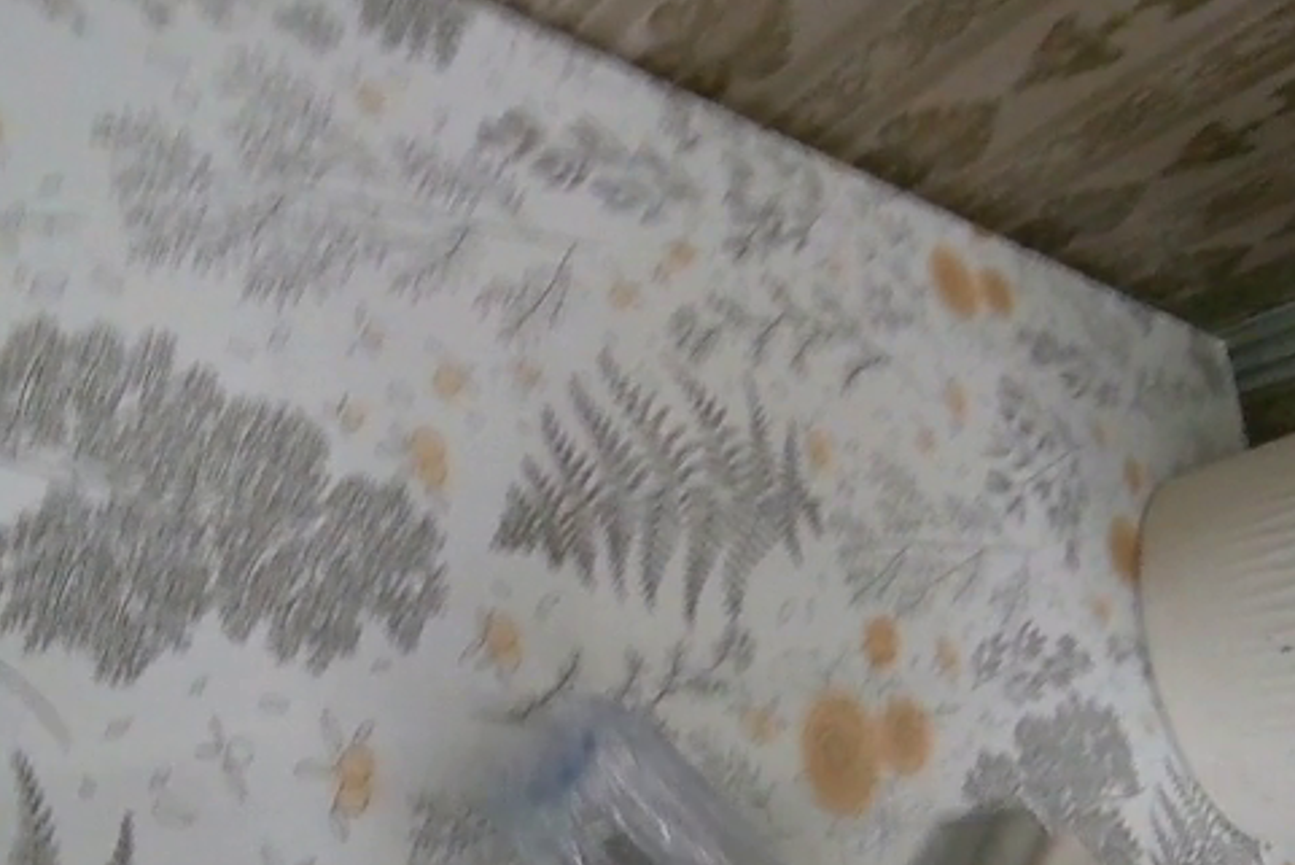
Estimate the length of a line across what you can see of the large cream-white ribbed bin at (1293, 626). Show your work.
True size ≈ 21.3 cm
Edges: (1276, 443), (1276, 842)
Apparent size = 842 - 443 = 399 px
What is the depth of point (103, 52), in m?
0.281
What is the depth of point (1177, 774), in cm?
55.0
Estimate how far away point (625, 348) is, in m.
0.375
